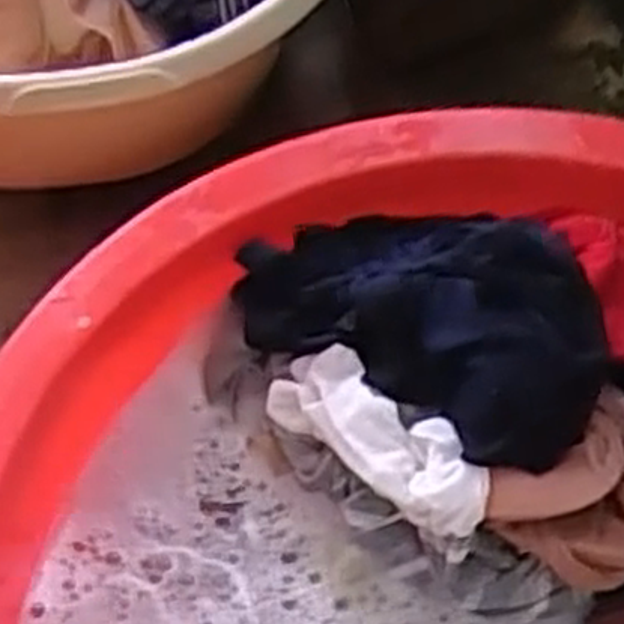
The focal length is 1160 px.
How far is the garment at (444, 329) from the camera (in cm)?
70.6
